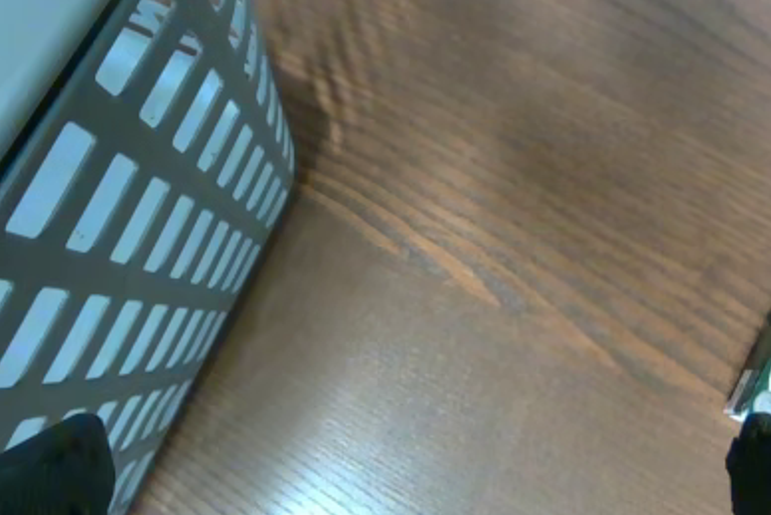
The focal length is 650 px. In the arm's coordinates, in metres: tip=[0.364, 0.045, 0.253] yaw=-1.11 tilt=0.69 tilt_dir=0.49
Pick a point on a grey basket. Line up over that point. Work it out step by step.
Grey basket: pixel (76, 199)
Where the gripper would land: (421, 399)
Error right in the picture ≈ -0.080 m
Error up in the picture ≈ 0.051 m
Picture right, in the arm's axes = (cos(yaw), sin(yaw)) = (cos(-1.11), sin(-1.11)) = (0.445, -0.896)
Picture up, in the arm's axes = (-sin(yaw), cos(yaw)) = (0.896, 0.445)
Move = error right × picture right + error up × picture up = -0.080 × (0.445, -0.896) + 0.051 × (0.896, 0.445) = (0.010, 0.094) m
New position = tip + move = (0.364, 0.045) + (0.010, 0.094) = (0.374, 0.139) m
Length of the move = √(0.010² + 0.094²) = 0.095 m
Lined up before the move (within 0.02 m)? 0.095 ≥ 0.02, so no
